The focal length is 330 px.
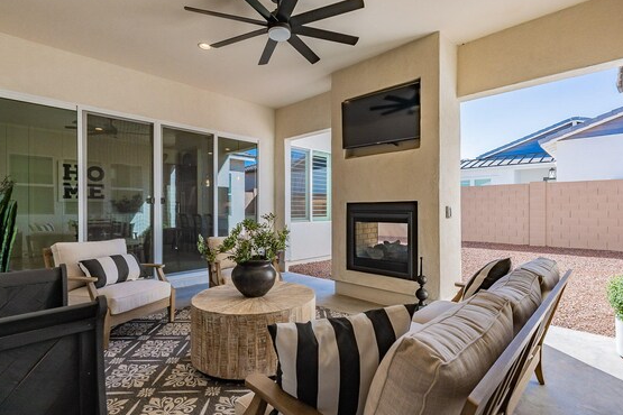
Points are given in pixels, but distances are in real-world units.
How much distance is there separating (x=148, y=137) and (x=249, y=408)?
14.1 feet

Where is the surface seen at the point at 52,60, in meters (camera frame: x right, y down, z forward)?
(-2.86, -1.63, 3.76)

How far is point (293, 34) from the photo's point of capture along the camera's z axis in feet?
9.00

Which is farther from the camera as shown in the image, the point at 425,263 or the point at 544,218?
the point at 544,218

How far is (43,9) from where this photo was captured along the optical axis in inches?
118

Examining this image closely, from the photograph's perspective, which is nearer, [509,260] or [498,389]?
[498,389]

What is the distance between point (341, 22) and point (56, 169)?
11.5 feet

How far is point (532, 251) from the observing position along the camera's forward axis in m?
6.49

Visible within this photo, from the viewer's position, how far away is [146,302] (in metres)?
3.00

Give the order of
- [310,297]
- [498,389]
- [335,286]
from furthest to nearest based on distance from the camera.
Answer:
1. [335,286]
2. [310,297]
3. [498,389]

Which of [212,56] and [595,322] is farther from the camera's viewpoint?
[212,56]

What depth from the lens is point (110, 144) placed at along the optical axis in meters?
4.26

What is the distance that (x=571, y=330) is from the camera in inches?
115

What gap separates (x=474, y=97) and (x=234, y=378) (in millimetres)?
3545

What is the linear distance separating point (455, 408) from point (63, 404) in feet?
3.91

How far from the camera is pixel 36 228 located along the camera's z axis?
372 centimetres

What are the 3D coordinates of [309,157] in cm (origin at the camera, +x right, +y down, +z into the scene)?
(-4, -104, 686)

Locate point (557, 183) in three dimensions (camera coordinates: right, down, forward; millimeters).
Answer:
(5267, -516, 6881)

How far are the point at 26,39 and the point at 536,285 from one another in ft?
16.4

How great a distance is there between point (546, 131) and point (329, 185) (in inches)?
302

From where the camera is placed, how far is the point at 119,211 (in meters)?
4.33

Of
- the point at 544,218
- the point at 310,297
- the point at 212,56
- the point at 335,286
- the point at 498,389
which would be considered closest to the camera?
the point at 498,389

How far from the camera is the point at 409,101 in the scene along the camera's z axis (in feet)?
12.0
